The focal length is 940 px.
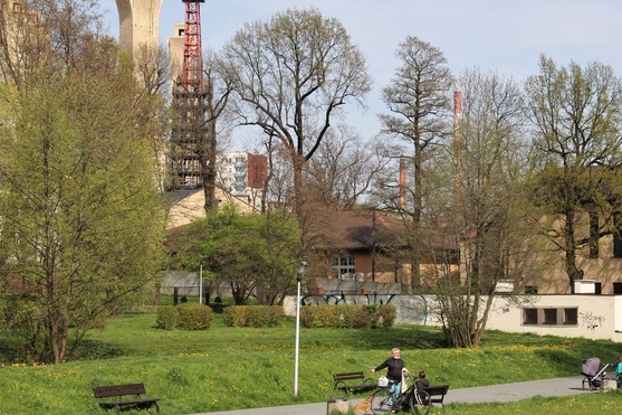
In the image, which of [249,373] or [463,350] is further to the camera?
[463,350]

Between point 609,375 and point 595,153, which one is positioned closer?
point 609,375

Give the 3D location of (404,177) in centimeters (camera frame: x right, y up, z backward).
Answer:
(622, 200, -6185)

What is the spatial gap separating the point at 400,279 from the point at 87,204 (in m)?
39.4

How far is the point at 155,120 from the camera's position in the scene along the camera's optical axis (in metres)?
53.1

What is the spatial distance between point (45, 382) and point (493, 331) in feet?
107

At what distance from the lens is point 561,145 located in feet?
192

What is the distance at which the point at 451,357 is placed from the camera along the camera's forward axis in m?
30.6

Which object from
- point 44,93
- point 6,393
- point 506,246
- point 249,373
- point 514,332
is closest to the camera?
point 6,393

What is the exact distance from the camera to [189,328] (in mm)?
47340

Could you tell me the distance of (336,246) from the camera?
2635 inches

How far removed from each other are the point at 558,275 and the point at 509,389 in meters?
40.4

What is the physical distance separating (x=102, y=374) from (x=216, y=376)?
295cm

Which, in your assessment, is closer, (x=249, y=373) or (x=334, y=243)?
(x=249, y=373)

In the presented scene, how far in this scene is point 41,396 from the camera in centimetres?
2071

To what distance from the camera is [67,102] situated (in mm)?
31159

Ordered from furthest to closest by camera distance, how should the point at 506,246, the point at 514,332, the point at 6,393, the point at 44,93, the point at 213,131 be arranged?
1. the point at 213,131
2. the point at 514,332
3. the point at 506,246
4. the point at 44,93
5. the point at 6,393

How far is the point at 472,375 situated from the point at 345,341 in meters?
13.2

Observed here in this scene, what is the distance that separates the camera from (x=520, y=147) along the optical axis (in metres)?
42.0

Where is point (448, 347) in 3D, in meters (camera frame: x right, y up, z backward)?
(6.08, -6.18, -41.10)

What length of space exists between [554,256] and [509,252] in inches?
561

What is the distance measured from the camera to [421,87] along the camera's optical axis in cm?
5925

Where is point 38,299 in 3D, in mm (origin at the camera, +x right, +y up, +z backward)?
(-8465, -2851, -29335)
